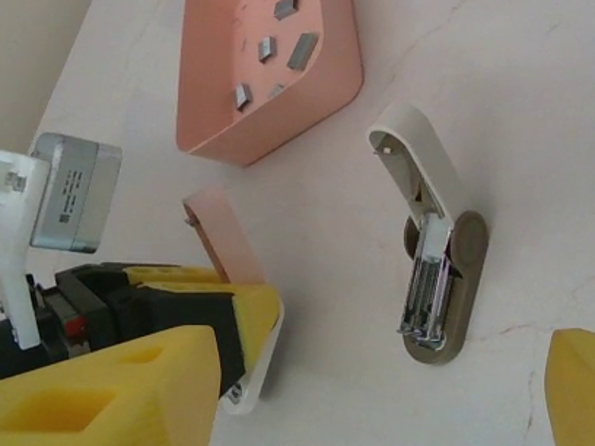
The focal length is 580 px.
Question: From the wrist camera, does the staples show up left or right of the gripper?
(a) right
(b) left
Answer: (b)

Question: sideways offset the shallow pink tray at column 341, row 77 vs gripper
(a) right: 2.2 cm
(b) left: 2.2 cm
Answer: (b)

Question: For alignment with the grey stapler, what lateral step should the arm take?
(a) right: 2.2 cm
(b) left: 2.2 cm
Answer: (a)

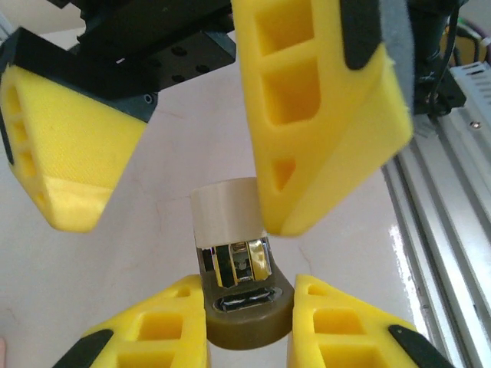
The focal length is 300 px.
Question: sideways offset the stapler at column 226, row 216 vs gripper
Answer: left: 0.6 cm

